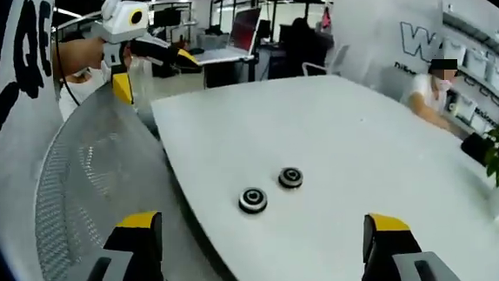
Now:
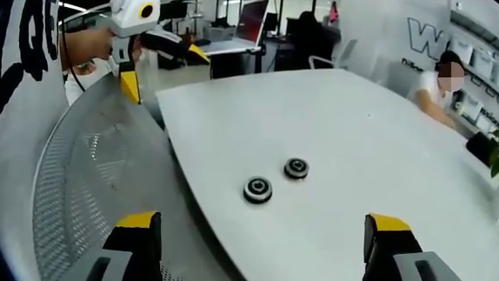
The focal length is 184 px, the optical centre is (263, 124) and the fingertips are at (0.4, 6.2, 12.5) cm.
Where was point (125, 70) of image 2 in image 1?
[117, 72]
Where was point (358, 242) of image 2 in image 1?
[356, 244]
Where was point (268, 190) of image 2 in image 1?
[263, 200]
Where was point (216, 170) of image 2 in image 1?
[211, 180]
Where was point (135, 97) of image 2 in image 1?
[127, 96]
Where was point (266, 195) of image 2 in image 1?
[261, 205]
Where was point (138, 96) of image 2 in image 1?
[131, 97]
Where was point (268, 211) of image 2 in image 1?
[263, 221]
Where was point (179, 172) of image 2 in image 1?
[174, 182]
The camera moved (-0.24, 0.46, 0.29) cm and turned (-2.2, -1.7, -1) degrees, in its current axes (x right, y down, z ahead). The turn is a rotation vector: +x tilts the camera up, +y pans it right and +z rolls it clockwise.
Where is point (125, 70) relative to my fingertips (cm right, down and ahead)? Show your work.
Match in image 1: (117, 72)
Lens distortion: too large to triangulate
Depth ≈ 18.8 cm
Right of the camera ≈ -18.3 cm
Down from the camera ≈ -7.2 cm
From the fingertips = (right, down, depth) − fingertips = (-18.3, -7.2, 18.8) − (0.4, 6.2, 12.5) = (-18.7, -13.4, 6.3) cm
Between the fingers? no
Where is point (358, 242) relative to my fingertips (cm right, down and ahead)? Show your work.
Match in image 1: (356, 244)
Lens distortion: too large to triangulate
Depth ≈ 20.2 cm
Right of the camera ≈ 13.9 cm
Down from the camera ≈ 17.1 cm
From the fingertips = (right, down, depth) − fingertips = (13.9, 17.1, 20.2) − (0.4, 6.2, 12.5) = (13.5, 10.9, 7.7) cm
Between the fingers? no
